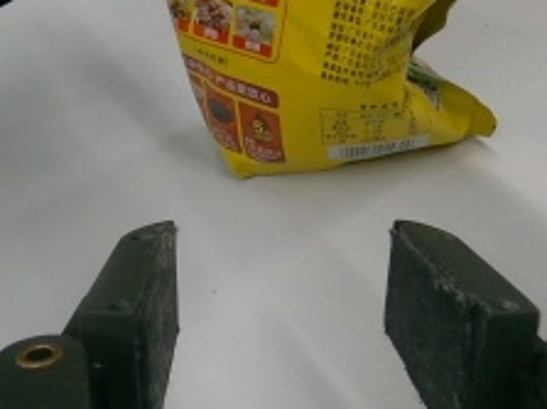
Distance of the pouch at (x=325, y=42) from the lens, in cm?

around 15.2 centimetres

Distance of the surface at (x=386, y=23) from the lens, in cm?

around 14.4 centimetres

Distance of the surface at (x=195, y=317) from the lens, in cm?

around 17.9 centimetres

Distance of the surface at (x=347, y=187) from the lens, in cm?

around 20.3 centimetres

